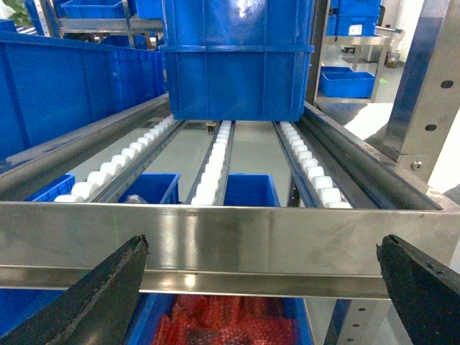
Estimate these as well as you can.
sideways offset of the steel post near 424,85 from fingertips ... Right 0.19 metres
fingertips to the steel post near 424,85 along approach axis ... 0.24 metres
